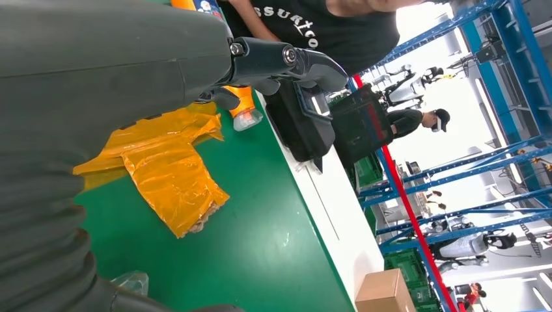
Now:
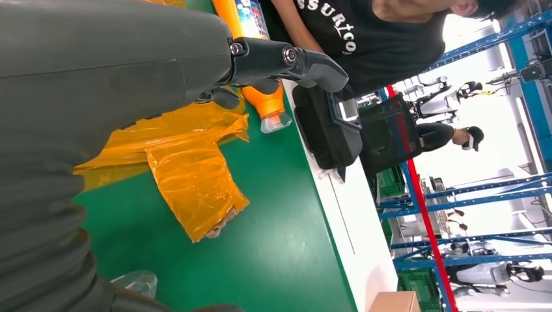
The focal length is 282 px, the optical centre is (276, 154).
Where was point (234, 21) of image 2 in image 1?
hidden
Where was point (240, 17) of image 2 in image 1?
hidden
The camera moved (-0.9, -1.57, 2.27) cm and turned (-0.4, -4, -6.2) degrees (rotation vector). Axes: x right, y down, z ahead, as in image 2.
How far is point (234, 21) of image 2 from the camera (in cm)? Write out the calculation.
In image 1: hidden, so can't triangulate
Estimated depth ≈ 48.3 cm
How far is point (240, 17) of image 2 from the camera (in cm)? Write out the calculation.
In image 1: hidden, so can't triangulate
Estimated depth ≈ 48.9 cm
